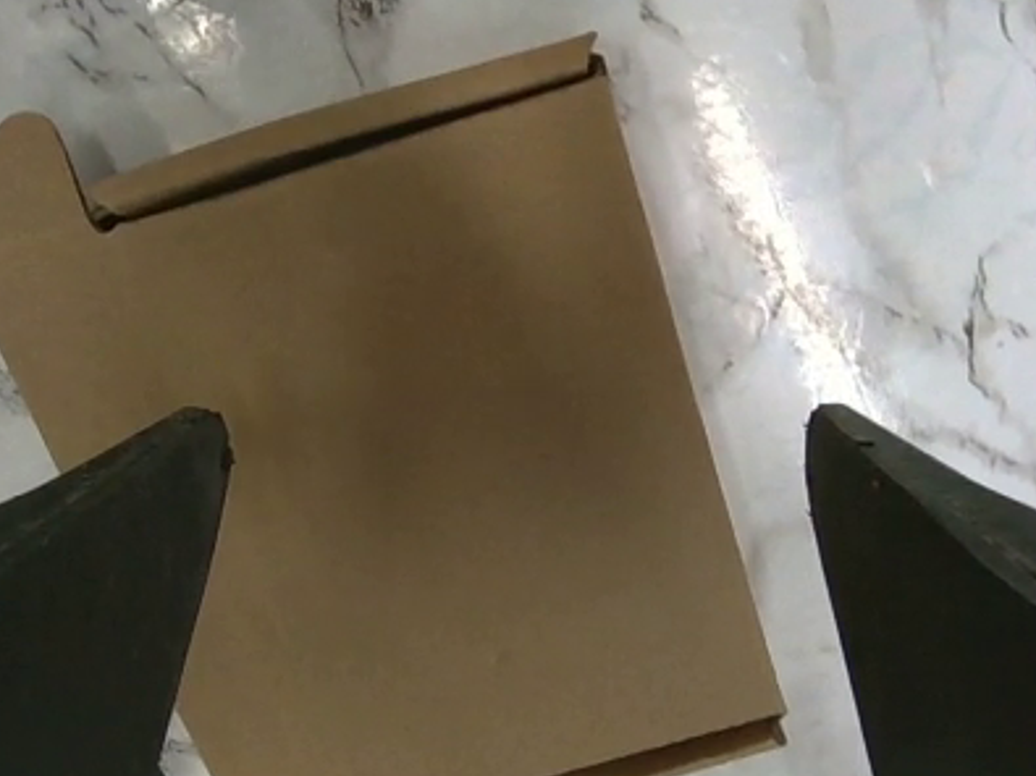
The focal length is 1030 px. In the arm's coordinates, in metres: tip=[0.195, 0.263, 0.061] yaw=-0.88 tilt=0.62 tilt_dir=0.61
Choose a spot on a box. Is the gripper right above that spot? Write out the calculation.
Box: at (418, 446)
Where the gripper would land: (508, 381)
Gap right in the image ≈ -0.015 m
Gap up in the image ≈ -0.012 m
Image right, in the arm's axes = (cos(yaw), sin(yaw)) = (cos(-0.88), sin(-0.88)) = (0.637, -0.771)
Image up, in the arm's axes = (-sin(yaw), cos(yaw)) = (0.771, 0.637)
Move = gap right * image right + gap up * image up = -0.015 * (0.637, -0.771) + (-0.012) * (0.771, 0.637) = (-0.019, 0.004) m
New position = tip + move = (0.195, 0.263) + (-0.019, 0.004) = (0.176, 0.267) m
Distance to move = sqrt((-0.019)^2 + 0.004^2) = 0.019 m
Lined up (within 0.02 m)? 0.019 < 0.02, so yes
